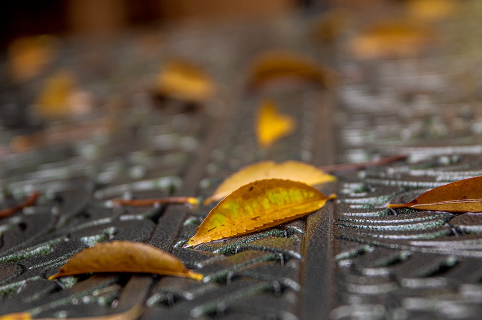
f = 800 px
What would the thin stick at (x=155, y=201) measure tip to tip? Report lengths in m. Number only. 0.031
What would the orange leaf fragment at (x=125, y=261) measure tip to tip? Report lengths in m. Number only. 0.045
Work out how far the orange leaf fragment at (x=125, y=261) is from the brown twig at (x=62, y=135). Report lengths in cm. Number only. 18.7
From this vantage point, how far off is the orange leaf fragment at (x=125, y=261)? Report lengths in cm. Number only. 23.8
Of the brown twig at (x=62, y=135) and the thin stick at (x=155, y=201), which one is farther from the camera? brown twig
